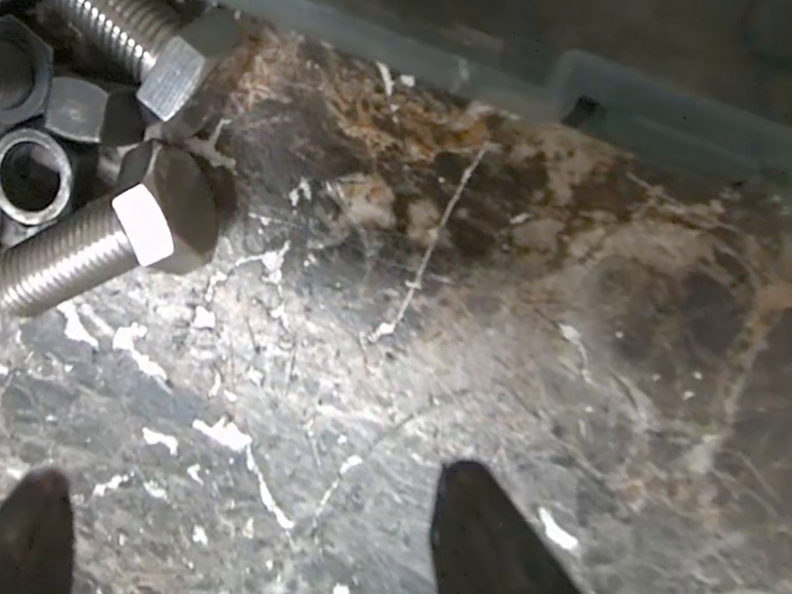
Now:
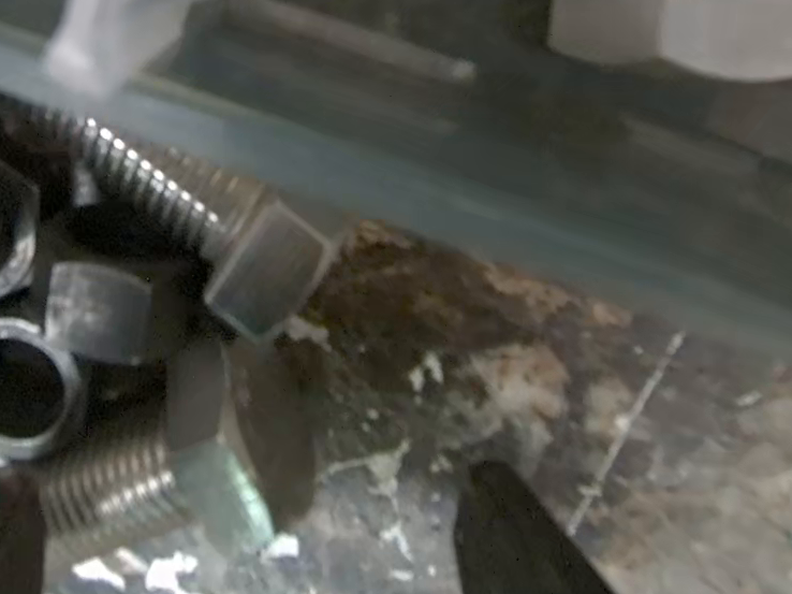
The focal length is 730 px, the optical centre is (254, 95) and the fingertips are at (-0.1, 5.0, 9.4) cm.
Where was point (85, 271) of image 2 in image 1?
[69, 82]
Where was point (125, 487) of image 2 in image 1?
[92, 241]
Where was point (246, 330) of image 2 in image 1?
[158, 112]
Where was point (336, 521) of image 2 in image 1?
[240, 301]
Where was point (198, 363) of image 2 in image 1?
[139, 154]
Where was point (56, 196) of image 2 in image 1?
[63, 56]
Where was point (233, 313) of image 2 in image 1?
[151, 102]
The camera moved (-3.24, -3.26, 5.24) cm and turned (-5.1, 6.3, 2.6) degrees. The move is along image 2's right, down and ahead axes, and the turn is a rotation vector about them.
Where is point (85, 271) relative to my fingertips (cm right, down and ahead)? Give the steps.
Match in image 1: (69, 82)
Lens distortion: small
Corrected for the turn = (69, 82) rotated by (5.1, -6.3, -2.6) degrees = (-22, 26)
Shift in y = 26 - 271 = -245 px
Pixels from centre = 26 - 95 = -69 px
Depth = (focal length * move down - pixels from centre * move ahead) / shift = (730 * (-3.26) - (-69) * 5.24) / (-245) = (-2379.8 - (-361.56)) / (-245) = -2018.24 / (-245) = 8.2 cm
Right of the camera = (x - centre x) * depth / focal length = (85 - 254) * 8.2 / 730 = -1.9 cm
Down from the camera = (y - centre y) * depth / focal length = (271 - 95) * 8.2 / 730 = 2.0 cm
From the fingertips = (right, down, depth) - fingertips = (-1.9, 2.0, 8.2) - (-0.1, 5.0, 9.4) = (-1.8, -3.0, -1.2) cm
Between the fingers? no
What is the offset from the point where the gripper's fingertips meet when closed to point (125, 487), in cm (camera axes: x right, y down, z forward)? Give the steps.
Match in image 1: (92, 241)
Lens distortion: small
Corrected for the turn = (92, 241) rotated by (5.1, -6.3, -2.6) degrees = (14, 187)
Shift in y = 187 - 487 = -300 px
Pixels from centre = 187 - 95 = 92 px
Depth = (focal length * move down - pixels from centre * move ahead) / shift = (730 * (-3.26) - 92 * 5.24) / (-300) = (-2379.8 - 482.08) / (-300) = -2861.88 / (-300) = 9.5 cm
Right of the camera: about -1.7 cm
Down from the camera: about 4.8 cm
From the fingertips = (right, down, depth) - fingertips = (-1.7, 4.8, 9.5) - (-0.1, 5.0, 9.4) = (-1.6, -0.2, 0.1) cm
Between the fingers? yes
